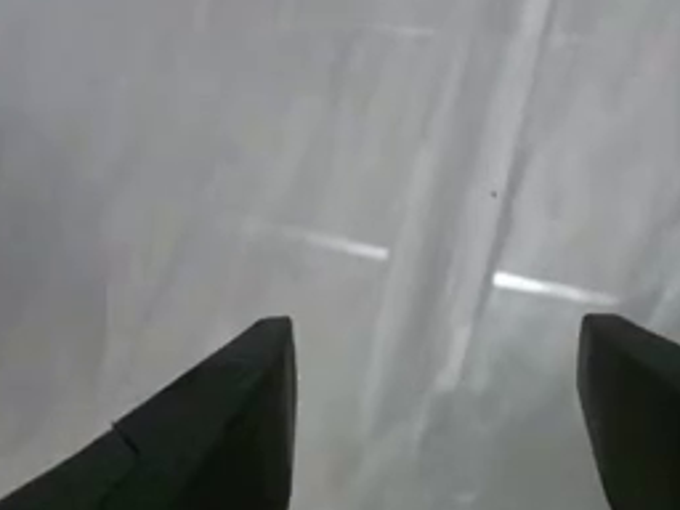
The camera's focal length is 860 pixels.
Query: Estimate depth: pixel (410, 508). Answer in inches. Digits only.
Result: 7.2
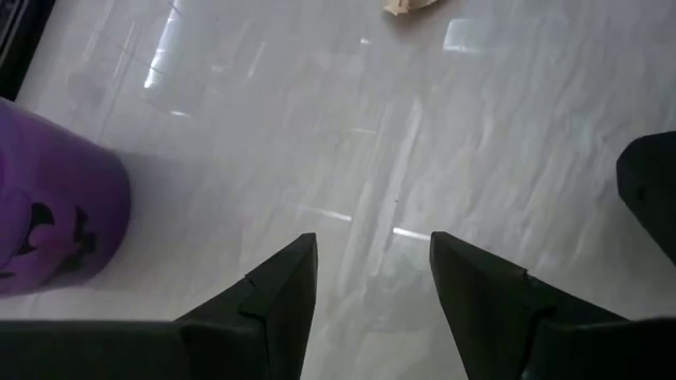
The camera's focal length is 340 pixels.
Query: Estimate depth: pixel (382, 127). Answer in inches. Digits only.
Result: 7.8
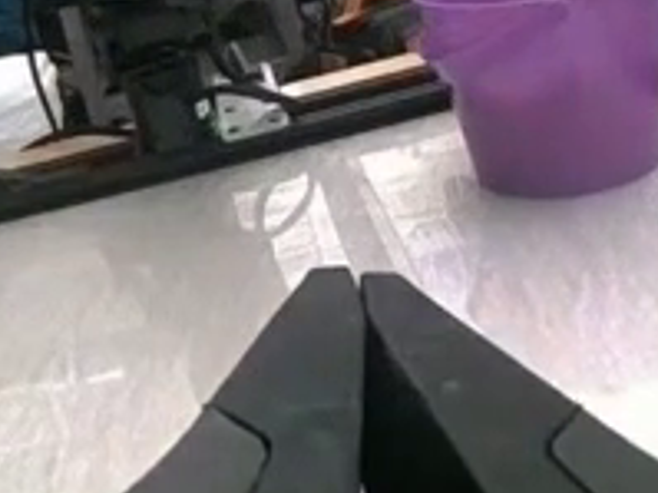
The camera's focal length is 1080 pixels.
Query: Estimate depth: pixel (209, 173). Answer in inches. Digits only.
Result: 30.0
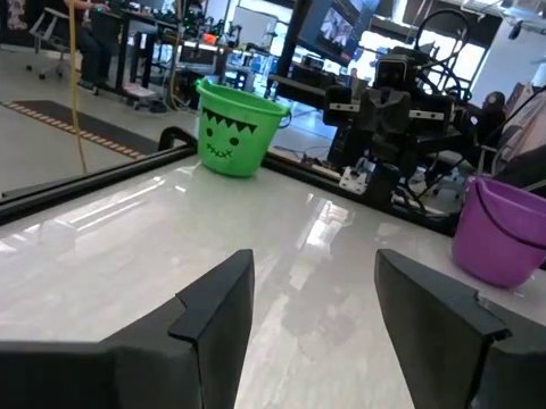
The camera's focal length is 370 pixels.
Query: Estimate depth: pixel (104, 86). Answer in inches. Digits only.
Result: 189.2
